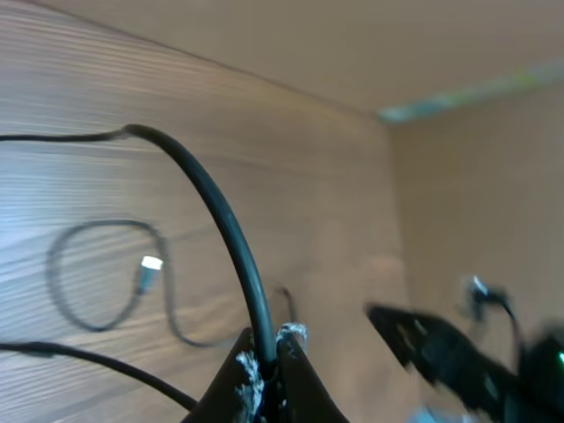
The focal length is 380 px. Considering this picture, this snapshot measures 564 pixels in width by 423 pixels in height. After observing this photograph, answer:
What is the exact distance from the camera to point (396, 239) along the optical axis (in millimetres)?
1069

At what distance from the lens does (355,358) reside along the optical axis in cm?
83.4

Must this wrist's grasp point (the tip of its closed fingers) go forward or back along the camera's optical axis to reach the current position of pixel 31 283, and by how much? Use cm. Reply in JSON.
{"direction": "forward", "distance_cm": 29.3}

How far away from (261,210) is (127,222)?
24.8 centimetres

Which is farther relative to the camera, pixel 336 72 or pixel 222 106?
pixel 336 72

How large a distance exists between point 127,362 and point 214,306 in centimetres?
14.7

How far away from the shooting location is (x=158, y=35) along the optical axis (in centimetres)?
52.5

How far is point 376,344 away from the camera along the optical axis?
2.990 feet

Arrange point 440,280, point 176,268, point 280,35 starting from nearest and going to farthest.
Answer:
1. point 176,268
2. point 280,35
3. point 440,280

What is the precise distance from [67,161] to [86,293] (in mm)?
153

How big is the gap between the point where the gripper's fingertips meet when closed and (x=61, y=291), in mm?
398

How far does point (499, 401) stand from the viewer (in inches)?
15.27

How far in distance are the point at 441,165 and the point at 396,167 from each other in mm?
122

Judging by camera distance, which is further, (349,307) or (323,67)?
(349,307)

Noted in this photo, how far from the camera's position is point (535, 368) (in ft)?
1.220

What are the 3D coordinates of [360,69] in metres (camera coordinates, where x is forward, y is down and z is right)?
(0.737, -0.272, 0.150)

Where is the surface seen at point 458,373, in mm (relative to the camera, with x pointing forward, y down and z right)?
(407, 172, 188)

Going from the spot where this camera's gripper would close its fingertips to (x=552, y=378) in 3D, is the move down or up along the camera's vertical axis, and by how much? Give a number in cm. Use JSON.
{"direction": "down", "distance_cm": 12.2}

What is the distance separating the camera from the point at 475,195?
0.964m

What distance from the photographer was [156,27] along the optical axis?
1.657ft

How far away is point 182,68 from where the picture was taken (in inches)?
22.57

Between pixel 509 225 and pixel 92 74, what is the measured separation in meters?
0.922

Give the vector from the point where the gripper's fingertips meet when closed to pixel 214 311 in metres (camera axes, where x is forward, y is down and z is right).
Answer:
(0.469, 0.115, -0.097)

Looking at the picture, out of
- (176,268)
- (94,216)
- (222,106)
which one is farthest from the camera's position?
(222,106)

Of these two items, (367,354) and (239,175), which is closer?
(239,175)

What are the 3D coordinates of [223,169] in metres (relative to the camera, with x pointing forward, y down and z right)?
(0.613, -0.067, -0.094)
